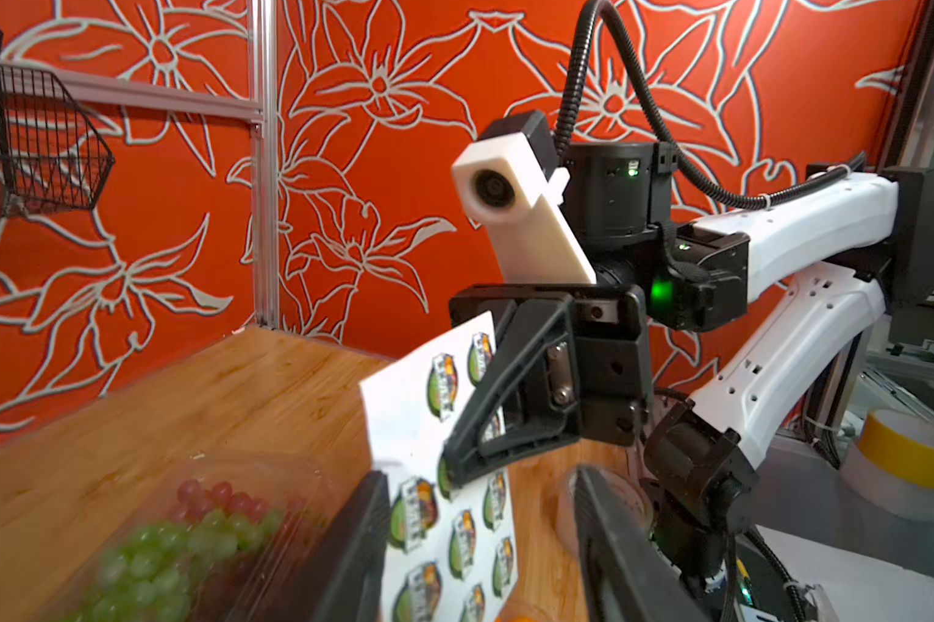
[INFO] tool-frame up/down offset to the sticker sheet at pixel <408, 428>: Down: 2 cm.
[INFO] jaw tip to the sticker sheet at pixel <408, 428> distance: 5 cm.
